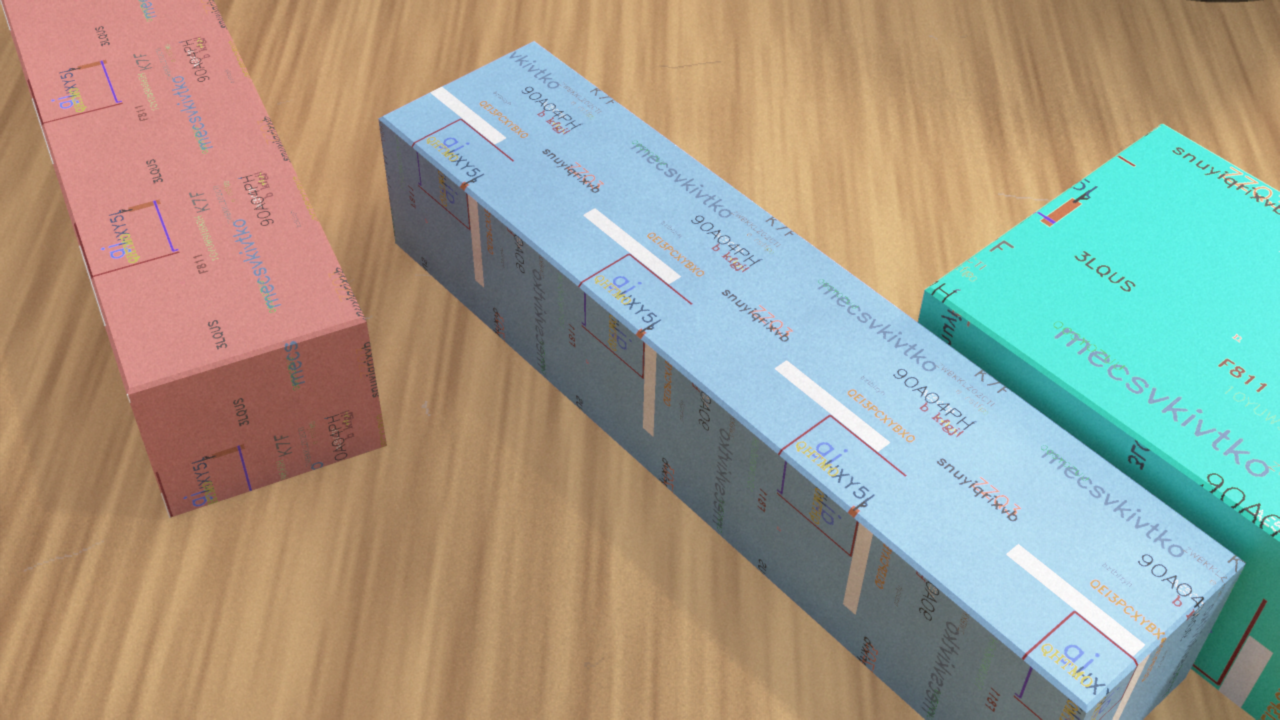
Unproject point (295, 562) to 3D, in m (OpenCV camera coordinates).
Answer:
(-0.070, 0.041, 0.316)

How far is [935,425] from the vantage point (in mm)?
291

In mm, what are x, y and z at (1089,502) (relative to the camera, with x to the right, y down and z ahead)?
(80, 25, 279)

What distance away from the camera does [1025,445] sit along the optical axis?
0.945 ft

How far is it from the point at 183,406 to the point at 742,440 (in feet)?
0.35

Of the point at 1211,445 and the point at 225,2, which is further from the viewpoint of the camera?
the point at 225,2

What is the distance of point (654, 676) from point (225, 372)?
0.332 feet

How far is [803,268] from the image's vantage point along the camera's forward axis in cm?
31.8

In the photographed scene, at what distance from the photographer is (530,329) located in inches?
13.49

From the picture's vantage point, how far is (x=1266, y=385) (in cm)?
29.0

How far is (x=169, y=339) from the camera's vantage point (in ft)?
0.99

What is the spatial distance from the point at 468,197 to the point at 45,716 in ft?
0.43

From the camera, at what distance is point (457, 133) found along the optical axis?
13.60 inches

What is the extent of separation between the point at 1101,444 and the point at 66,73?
241mm

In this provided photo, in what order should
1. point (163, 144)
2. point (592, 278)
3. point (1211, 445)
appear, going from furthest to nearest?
1. point (163, 144)
2. point (592, 278)
3. point (1211, 445)

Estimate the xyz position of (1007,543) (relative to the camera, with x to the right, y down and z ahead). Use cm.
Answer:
(6.4, 3.2, 27.3)

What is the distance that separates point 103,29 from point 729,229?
160 mm

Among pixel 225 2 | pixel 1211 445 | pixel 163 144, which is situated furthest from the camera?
pixel 225 2

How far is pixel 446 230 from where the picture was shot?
0.35m

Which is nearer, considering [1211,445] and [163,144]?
[1211,445]

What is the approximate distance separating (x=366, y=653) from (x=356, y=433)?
0.05 metres

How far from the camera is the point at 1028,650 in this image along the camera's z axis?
258 mm
